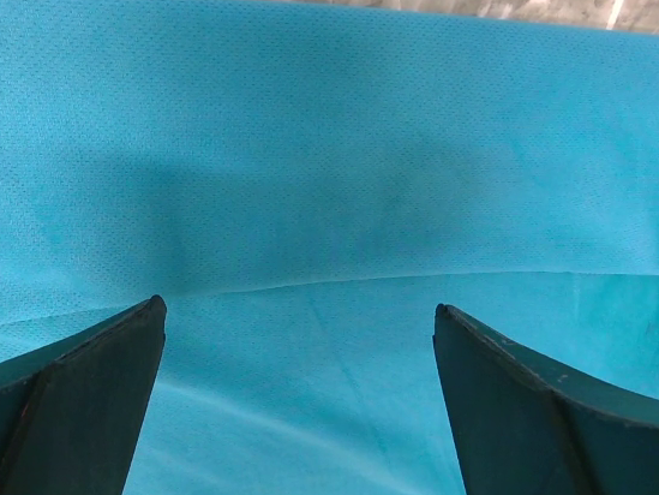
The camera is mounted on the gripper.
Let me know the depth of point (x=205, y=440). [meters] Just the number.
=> 0.214
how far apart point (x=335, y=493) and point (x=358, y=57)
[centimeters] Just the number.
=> 21.5
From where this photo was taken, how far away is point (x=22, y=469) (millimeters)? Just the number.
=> 77
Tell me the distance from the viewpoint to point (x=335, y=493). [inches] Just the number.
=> 9.8
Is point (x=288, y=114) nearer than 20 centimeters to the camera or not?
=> yes
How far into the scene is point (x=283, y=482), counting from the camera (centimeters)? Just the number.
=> 23.6
